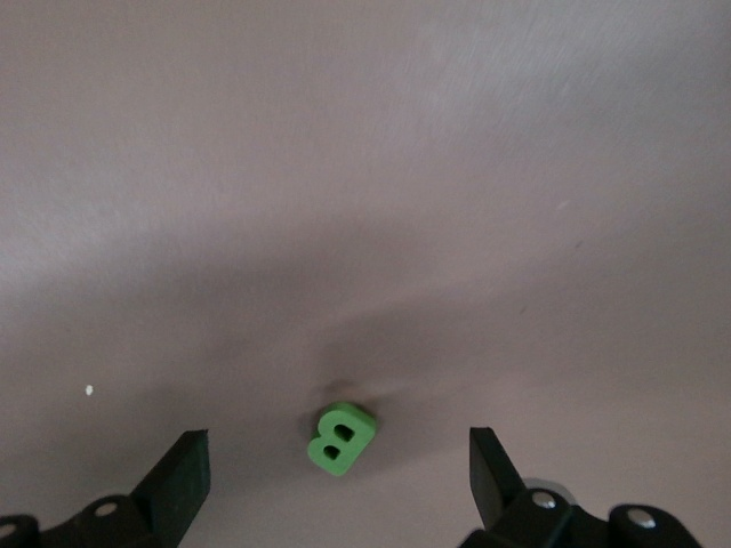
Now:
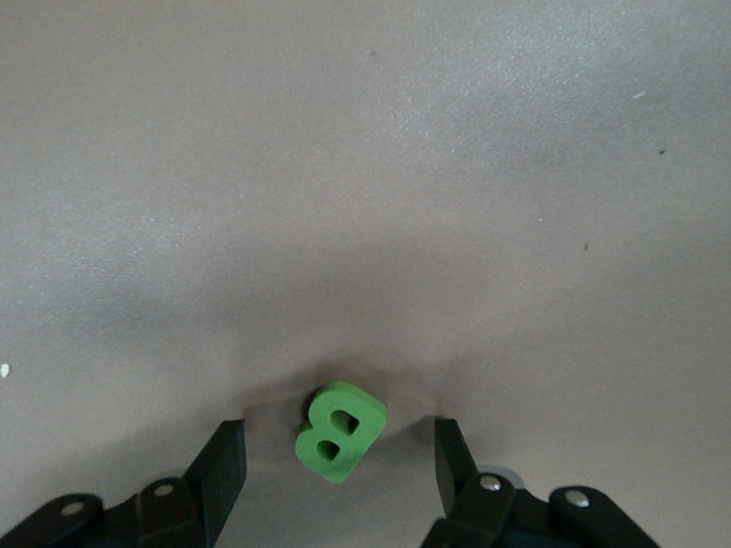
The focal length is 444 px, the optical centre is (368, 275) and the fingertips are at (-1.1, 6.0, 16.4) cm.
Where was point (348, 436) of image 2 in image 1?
[346, 443]
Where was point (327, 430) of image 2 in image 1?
[331, 439]
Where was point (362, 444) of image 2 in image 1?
[357, 448]
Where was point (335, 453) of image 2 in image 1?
[336, 455]
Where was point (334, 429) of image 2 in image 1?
[336, 438]
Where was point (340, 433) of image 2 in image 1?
[341, 440]
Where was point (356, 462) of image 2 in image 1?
[352, 461]
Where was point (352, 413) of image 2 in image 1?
[349, 427]
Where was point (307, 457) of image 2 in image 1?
[316, 457]
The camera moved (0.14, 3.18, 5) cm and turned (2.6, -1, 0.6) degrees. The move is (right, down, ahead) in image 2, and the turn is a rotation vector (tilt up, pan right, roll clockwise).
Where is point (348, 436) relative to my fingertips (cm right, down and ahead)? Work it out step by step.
Same point in image 1: (346, 443)
Lens distortion: small
With the camera's turn undone = (346, 443) rotated by (-2.6, 1, -0.6) degrees = (355, 467)
Shift in y = 467 − 436 = 31 px
Pixels from centre = 467 − 275 = 192 px
Depth = (focal length × move down − pixels from centre × move ahead) ÷ shift = (444 × 3.18 − 192 × 5) ÷ 31 = (1411.92 − 960) ÷ 31 = 451.92 ÷ 31 = 14.6 cm
Right of the camera = (x − centre x) × depth ÷ focal length = (348 − 368) × 14.6 ÷ 444 = -0.7 cm
Down from the camera = (y − centre y) × depth ÷ focal length = (436 − 275) × 14.6 ÷ 444 = 5.3 cm
Offset = (right, down, depth) − fingertips = (-0.7, 5.3, 14.6) − (-1.1, 6.0, 16.4) = (0.4, -0.7, -1.8) cm
Between the fingers? yes
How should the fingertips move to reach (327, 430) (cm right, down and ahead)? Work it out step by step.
Same point in image 1: (331, 439)
Lens distortion: small
With the camera's turn undone = (331, 439) rotated by (-2.6, 1, -0.6) degrees = (340, 462)
Shift in y = 462 − 430 = 32 px
Pixels from centre = 462 − 275 = 187 px
Depth = (focal length × move down − pixels from centre × move ahead) ÷ shift = (444 × 3.18 − 187 × 5) ÷ 32 = (1411.92 − 935) ÷ 32 = 476.92 ÷ 32 = 14.9 cm
Right of the camera = (x − centre x) × depth ÷ focal length = (327 − 368) × 14.9 ÷ 444 = -1.4 cm
Down from the camera = (y − centre y) × depth ÷ focal length = (430 − 275) × 14.9 ÷ 444 = 5.2 cm
Offset = (right, down, depth) − fingertips = (-1.4, 5.2, 14.9) − (-1.1, 6.0, 16.4) = (-0.3, -0.8, -1.5) cm
Between the fingers? yes
